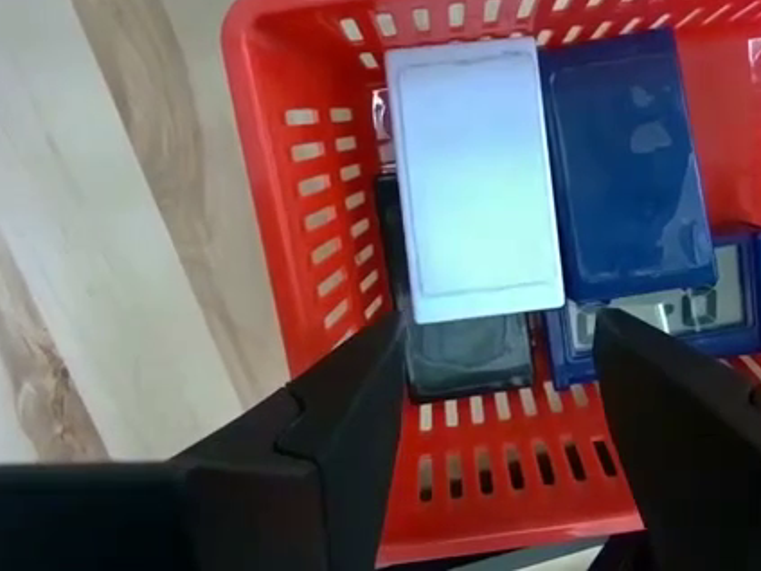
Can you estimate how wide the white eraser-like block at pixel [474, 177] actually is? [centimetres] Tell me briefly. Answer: Looks like 3.4 cm.
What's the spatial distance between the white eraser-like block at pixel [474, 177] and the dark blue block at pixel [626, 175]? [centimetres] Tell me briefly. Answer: The distance is about 3.5 cm.
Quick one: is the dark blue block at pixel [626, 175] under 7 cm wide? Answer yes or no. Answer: Yes.
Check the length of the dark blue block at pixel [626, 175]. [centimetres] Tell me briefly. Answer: It's 5.9 cm long.
